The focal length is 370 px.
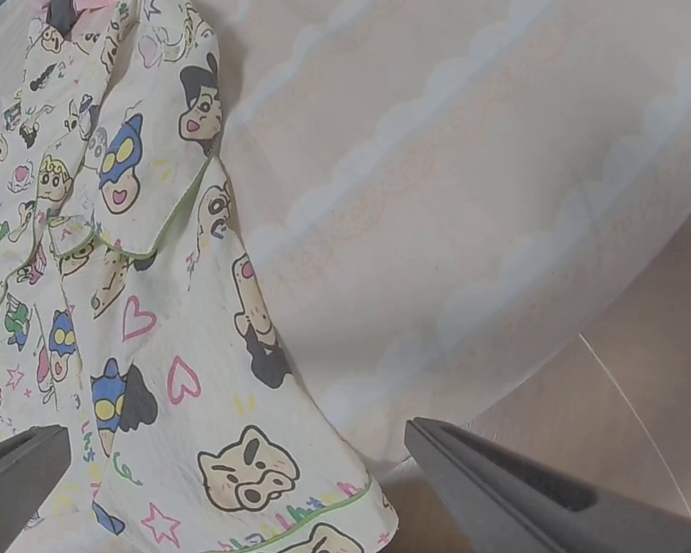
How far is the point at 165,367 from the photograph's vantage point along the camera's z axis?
159mm

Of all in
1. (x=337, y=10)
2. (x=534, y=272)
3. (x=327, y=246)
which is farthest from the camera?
(x=337, y=10)

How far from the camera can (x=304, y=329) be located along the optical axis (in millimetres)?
158

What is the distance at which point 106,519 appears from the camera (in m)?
0.16

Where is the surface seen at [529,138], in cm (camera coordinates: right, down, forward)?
(7.7, -5.3, 14.3)

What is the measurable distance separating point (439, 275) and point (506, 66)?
97mm

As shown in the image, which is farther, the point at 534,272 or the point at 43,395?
the point at 43,395

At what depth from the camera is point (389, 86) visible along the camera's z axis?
0.17 meters

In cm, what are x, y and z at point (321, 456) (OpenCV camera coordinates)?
(-0.7, 7.6, 15.1)

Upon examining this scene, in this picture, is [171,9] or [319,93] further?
[171,9]

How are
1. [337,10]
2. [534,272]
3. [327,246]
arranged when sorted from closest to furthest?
[534,272], [327,246], [337,10]

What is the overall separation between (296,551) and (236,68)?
26.9cm

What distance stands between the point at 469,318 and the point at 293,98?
13.6 centimetres

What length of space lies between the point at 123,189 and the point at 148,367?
9.6 centimetres

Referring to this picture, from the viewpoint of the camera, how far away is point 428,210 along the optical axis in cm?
15.2

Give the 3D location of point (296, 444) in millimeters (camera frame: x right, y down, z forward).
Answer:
(-18, 71, 150)

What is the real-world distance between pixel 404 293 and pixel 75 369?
7.86 inches

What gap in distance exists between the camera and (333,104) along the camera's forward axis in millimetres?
173

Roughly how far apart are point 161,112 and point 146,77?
0.321ft

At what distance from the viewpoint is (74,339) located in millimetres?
192

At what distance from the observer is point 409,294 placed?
0.15 meters

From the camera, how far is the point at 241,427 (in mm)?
151

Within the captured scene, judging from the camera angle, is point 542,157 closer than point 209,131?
Yes
